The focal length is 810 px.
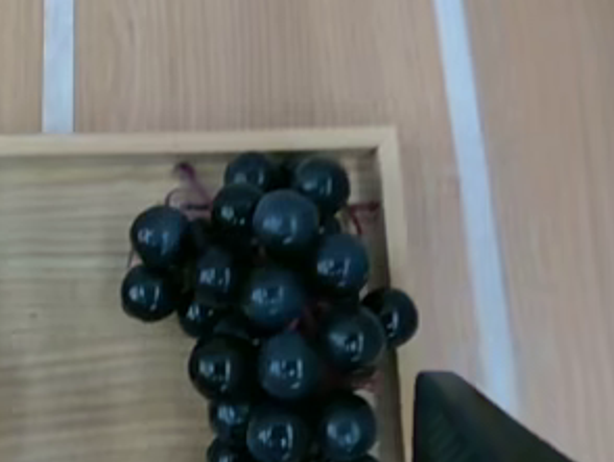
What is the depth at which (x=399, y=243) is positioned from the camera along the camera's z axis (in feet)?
0.977

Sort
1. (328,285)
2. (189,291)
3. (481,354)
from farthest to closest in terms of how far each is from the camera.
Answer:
(481,354)
(189,291)
(328,285)

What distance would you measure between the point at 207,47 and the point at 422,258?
12.3cm

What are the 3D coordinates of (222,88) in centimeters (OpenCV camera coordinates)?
(-3.5, -5.8, 32.7)

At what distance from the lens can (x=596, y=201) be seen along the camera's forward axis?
333mm

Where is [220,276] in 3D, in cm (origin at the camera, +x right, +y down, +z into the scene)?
(-2.8, 1.5, 26.1)

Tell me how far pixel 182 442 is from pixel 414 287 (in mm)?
105

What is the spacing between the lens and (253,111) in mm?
327

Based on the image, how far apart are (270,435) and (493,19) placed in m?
0.203

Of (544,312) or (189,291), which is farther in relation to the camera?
(544,312)

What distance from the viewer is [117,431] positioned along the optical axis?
28.9cm

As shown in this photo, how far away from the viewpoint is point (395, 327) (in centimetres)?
27.2

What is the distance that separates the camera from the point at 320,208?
273 millimetres

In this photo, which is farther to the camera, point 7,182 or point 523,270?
point 523,270

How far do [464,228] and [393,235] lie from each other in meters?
0.042

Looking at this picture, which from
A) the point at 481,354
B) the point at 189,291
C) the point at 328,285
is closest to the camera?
the point at 328,285

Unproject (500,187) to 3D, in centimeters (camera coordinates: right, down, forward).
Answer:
(7.8, -1.8, 33.1)

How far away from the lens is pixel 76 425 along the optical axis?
0.288m

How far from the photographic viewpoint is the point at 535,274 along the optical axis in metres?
0.325

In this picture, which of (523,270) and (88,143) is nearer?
(88,143)

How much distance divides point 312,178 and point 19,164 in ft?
0.365

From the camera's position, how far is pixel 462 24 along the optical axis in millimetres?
344

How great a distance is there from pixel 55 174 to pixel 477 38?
183mm
